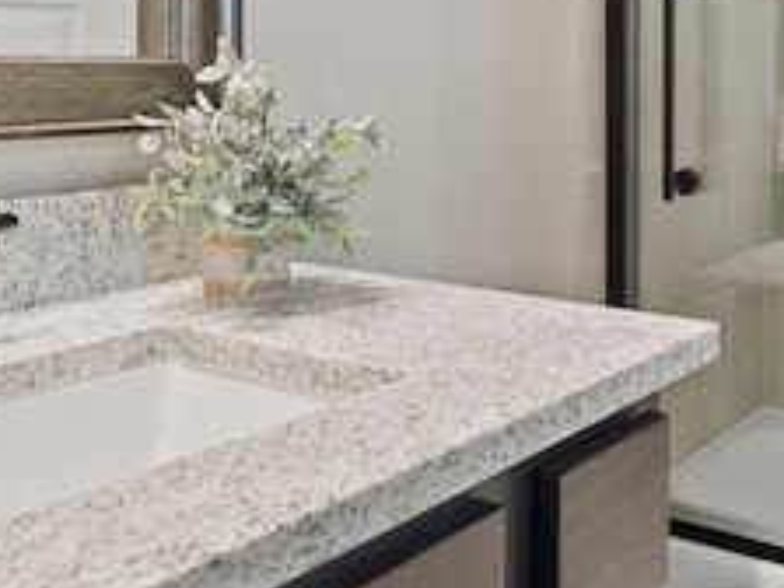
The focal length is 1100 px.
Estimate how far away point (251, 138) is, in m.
1.038
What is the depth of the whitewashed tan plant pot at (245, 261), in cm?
103.8
